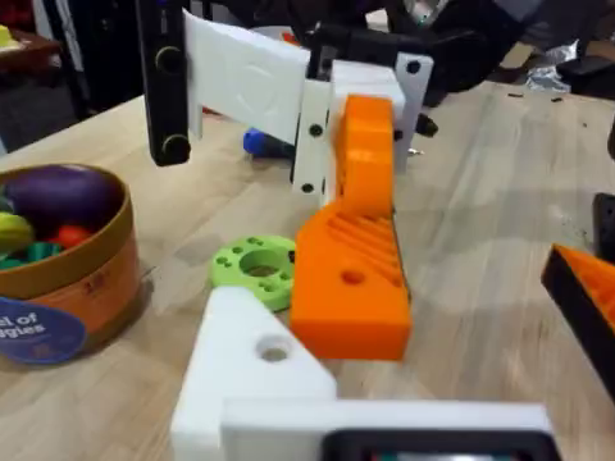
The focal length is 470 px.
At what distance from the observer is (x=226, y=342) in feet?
0.432

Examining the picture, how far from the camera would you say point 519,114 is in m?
0.758

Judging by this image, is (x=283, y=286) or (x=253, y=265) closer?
(x=283, y=286)

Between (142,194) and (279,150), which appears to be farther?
(279,150)

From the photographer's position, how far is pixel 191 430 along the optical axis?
0.352 feet

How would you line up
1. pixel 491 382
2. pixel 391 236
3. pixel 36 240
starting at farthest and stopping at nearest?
pixel 36 240
pixel 491 382
pixel 391 236

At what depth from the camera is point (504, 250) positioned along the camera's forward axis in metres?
0.461

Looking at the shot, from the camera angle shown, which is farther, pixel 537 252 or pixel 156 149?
pixel 537 252

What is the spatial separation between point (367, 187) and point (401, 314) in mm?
60

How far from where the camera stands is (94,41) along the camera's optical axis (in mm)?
2550

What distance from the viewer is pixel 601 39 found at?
168.9 cm

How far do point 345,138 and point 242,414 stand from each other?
12.1 centimetres

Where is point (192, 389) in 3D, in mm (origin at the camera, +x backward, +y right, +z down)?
(-116, -28, 39)

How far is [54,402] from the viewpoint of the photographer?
0.323m

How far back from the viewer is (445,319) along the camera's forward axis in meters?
0.384

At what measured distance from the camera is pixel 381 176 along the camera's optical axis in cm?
18.3

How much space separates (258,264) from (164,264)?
89 mm

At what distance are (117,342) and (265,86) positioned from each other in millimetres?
224

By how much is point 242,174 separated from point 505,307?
34.3 centimetres

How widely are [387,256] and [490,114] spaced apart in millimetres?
680

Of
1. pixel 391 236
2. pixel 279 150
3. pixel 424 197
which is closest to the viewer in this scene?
pixel 391 236

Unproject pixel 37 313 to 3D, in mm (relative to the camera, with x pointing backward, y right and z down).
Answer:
(-307, -172, 53)

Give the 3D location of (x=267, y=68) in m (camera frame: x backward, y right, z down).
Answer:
(-0.289, -0.024, -0.099)
